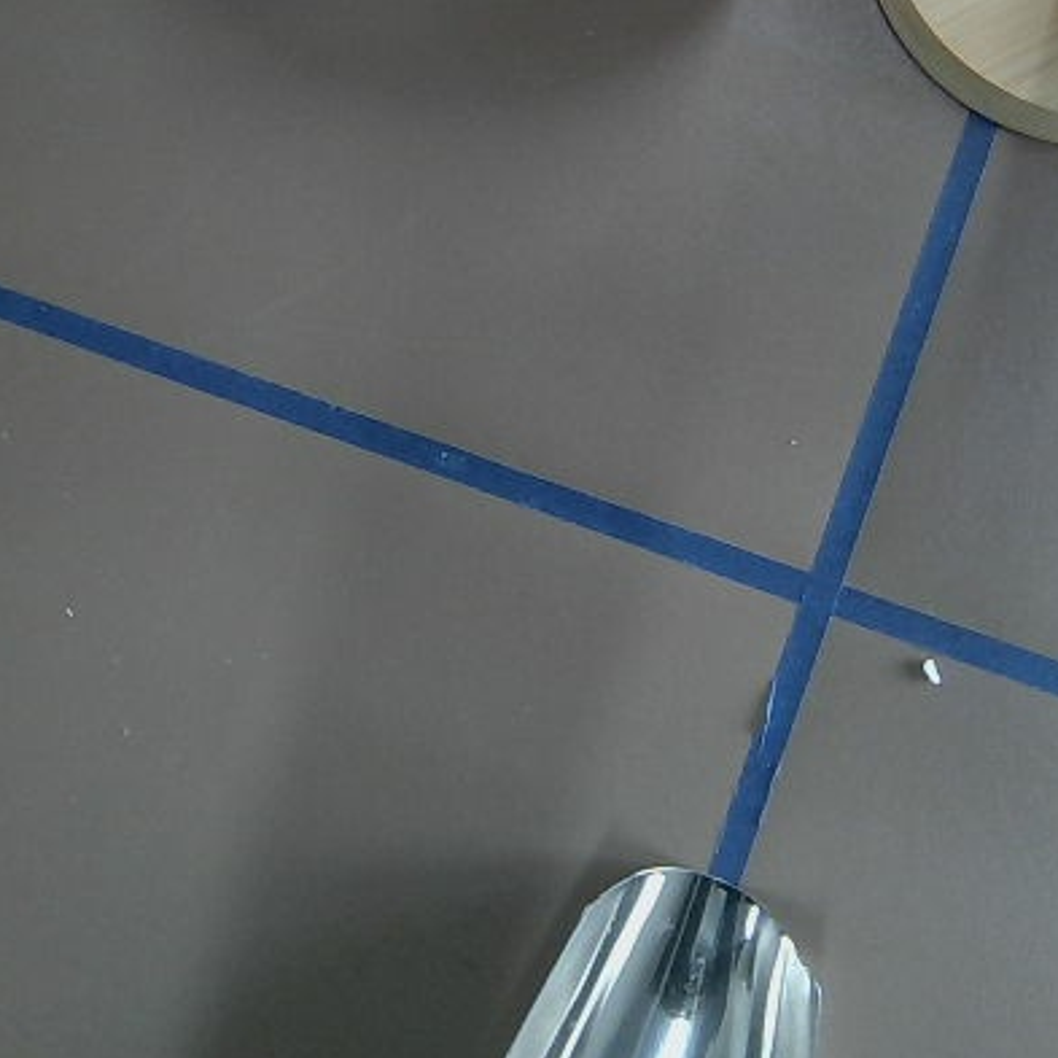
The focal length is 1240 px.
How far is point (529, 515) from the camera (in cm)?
38.3
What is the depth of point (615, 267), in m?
0.391
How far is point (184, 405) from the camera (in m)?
0.390
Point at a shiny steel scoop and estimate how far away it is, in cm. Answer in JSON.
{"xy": [677, 973], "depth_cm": 35.3}
